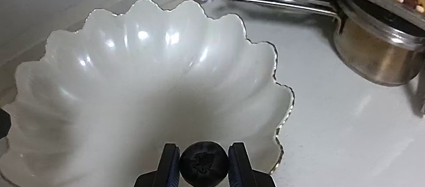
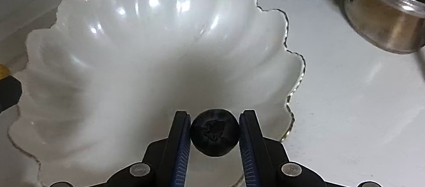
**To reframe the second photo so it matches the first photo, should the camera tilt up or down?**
up

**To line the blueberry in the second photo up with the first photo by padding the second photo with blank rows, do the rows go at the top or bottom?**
top

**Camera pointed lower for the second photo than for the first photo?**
yes

